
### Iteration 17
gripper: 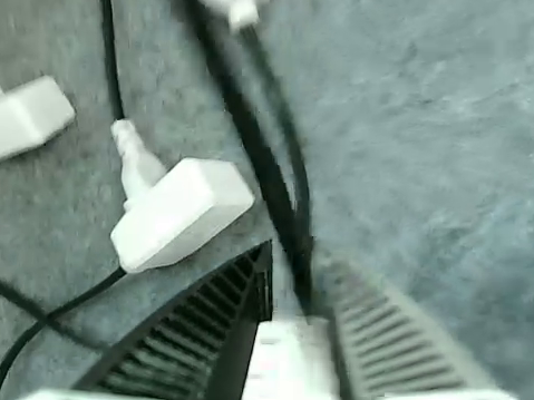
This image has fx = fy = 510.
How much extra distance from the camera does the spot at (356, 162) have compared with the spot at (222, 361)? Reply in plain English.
Estimated 7.2cm.
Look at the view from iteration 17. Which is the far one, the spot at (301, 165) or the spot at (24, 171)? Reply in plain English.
The spot at (24, 171), I'd say.
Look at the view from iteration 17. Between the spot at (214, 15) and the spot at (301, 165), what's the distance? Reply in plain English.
Looks like 6.1cm.

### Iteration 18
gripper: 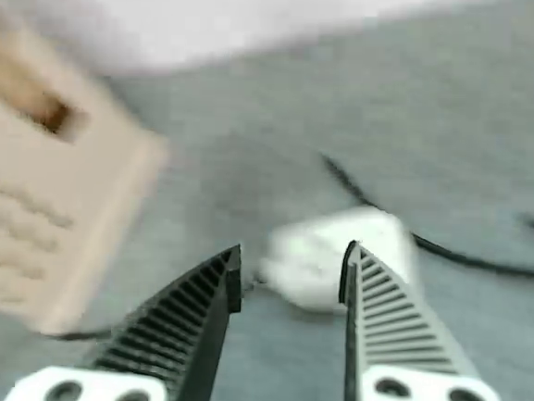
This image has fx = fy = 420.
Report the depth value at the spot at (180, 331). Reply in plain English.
The depth is 9.4cm.
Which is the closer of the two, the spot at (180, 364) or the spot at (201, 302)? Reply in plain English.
The spot at (180, 364) is the nearer one.

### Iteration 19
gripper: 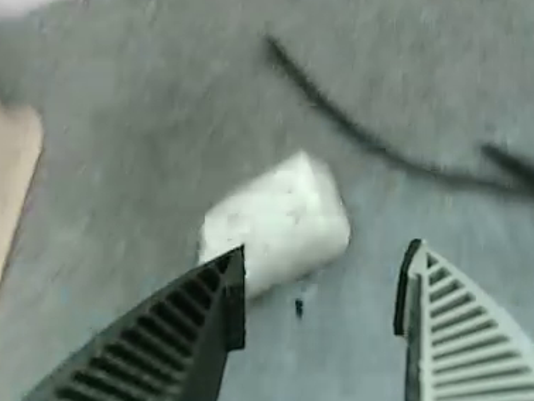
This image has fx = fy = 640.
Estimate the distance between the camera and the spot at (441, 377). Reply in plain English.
Its depth is about 9.2cm.

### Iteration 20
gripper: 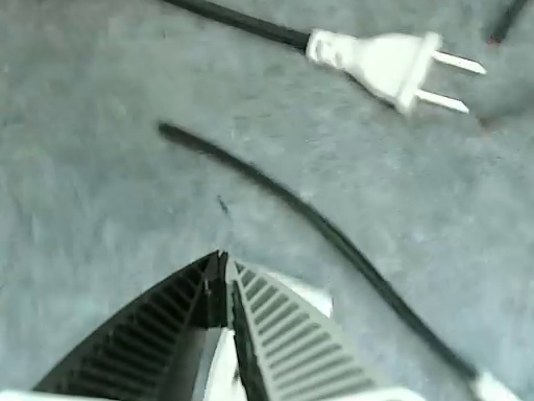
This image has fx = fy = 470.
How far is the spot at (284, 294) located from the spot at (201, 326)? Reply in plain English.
About 2.3cm.
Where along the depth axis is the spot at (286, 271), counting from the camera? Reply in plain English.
Estimated at 16.2cm.
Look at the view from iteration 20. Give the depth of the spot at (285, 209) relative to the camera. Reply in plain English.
Close to 16.1cm.
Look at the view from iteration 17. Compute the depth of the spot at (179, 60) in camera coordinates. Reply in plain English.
About 18.5cm from the camera.
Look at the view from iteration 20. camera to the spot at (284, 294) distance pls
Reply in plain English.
It's roughly 11.1cm from the lens.
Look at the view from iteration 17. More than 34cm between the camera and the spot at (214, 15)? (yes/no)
No
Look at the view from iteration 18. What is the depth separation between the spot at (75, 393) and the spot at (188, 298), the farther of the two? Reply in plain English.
Around 3.2cm, I think.
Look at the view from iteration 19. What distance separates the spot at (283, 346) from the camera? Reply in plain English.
That's 21.1cm.
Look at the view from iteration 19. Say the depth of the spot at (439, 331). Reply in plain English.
The spot at (439, 331) sits about 10.2cm away.
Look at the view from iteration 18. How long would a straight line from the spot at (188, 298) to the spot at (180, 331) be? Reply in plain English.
roughly 1.3cm
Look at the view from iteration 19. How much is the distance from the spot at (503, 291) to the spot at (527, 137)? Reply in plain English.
Around 4.9cm, point to point.
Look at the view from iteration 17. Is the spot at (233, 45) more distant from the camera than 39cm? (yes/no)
No
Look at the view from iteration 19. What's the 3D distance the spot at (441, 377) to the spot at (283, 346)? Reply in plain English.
It comes to 12.3cm.
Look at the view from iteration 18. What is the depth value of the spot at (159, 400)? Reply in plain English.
About 7.1cm.
